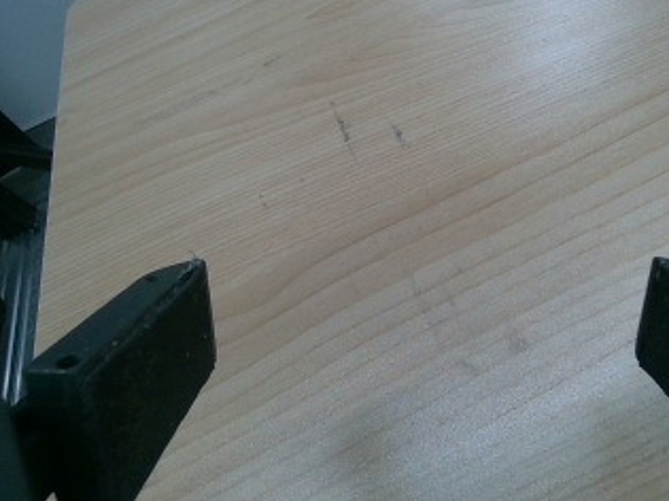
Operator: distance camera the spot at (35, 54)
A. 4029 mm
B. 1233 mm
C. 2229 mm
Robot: B. 1233 mm
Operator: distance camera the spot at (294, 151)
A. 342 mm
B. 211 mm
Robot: B. 211 mm
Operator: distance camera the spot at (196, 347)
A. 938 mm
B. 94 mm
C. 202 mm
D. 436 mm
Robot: B. 94 mm
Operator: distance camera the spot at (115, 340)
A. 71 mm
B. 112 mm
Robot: A. 71 mm
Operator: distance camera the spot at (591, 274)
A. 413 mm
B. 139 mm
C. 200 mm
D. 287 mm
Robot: B. 139 mm
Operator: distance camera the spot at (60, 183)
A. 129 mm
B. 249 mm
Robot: B. 249 mm
